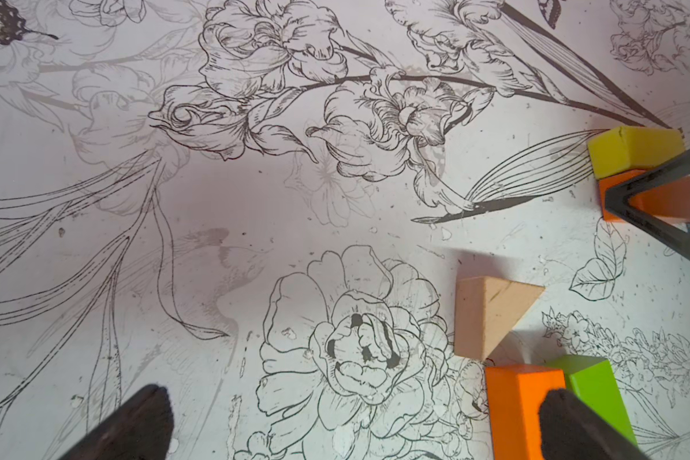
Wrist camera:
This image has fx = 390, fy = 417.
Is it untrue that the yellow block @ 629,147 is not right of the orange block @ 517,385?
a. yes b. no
a
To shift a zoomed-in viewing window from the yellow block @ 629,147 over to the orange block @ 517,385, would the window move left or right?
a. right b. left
b
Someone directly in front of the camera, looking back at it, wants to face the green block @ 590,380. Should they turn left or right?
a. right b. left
b
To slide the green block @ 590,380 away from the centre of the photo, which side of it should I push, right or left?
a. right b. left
b
